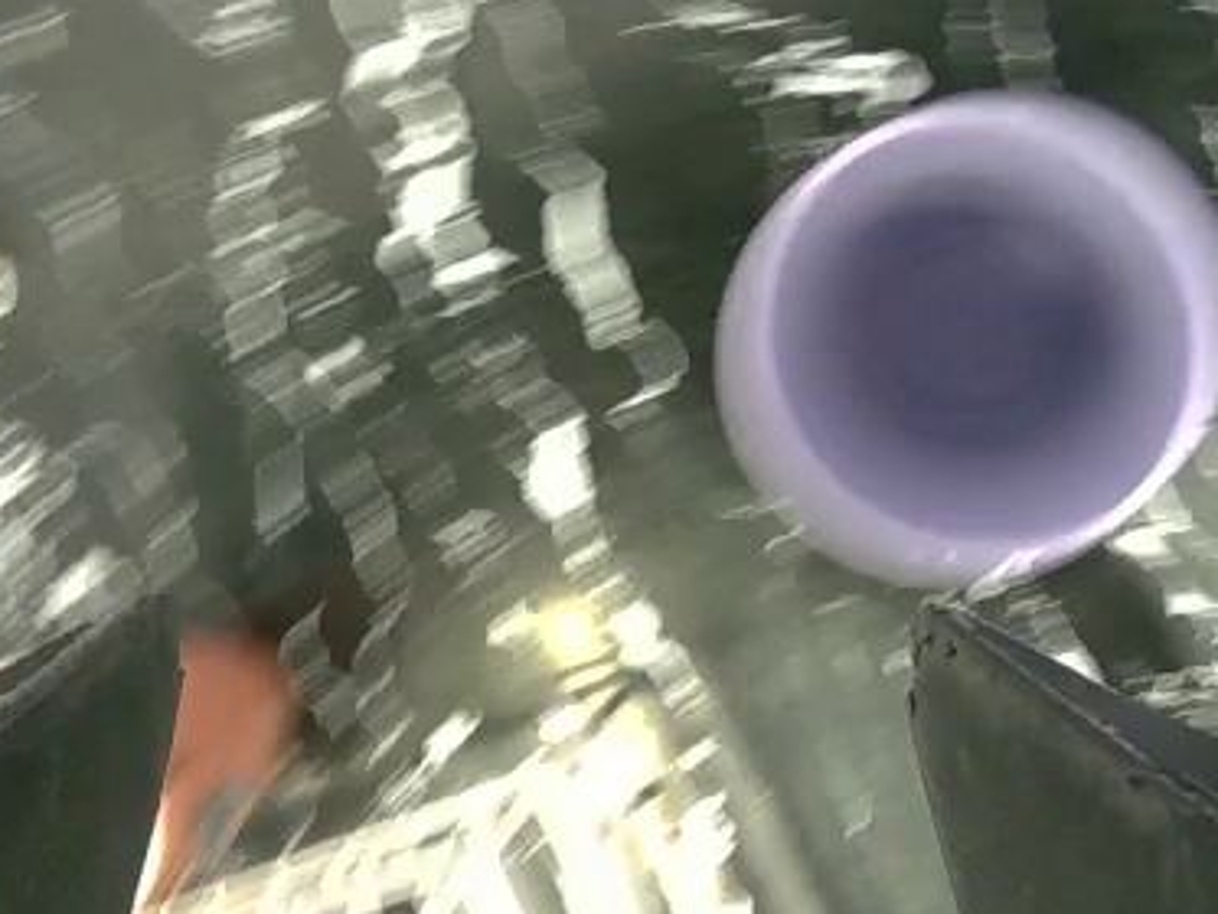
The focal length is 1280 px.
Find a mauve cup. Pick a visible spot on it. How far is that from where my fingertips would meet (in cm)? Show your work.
Where the fingertips would meet: at (536, 638), depth ≈ 14.9 cm
Mauve cup: at (984, 318), depth ≈ 26.7 cm
Ahead = object depth - fingertip depth = 26.7 - 14.9 = 11.8 cm
Right of the fingertips ≈ 9.2 cm
Down from the fingertips ≈ -5.1 cm
Distance = √(ahead² + right² + down²) = √(11.8² + 9.2² + (-5.1)²) = 15.8 cm
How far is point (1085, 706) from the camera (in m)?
0.108
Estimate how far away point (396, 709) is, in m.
0.436
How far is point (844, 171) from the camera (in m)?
0.249
